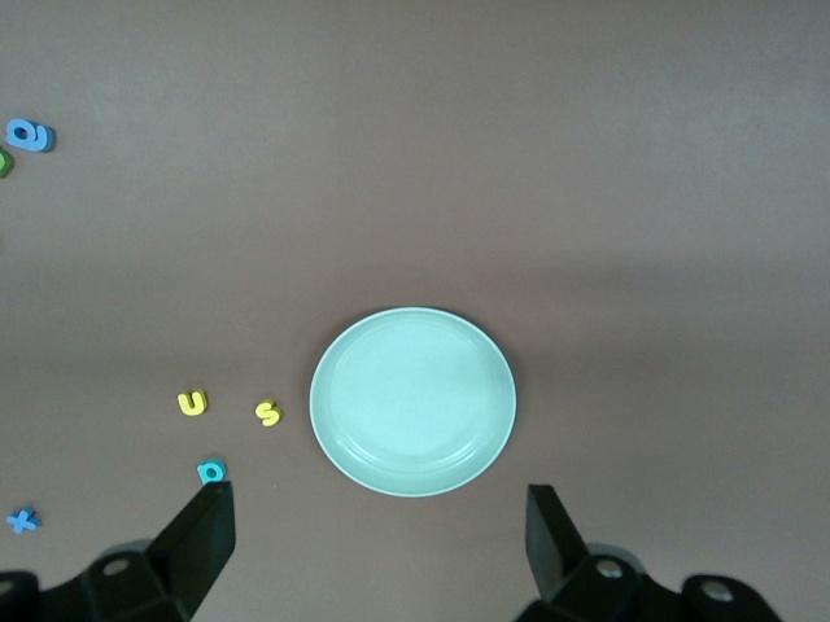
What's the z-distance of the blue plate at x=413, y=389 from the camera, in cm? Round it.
It's 50 centimeters away.
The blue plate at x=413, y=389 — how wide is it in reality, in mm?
Around 195 millimeters, I'd say.
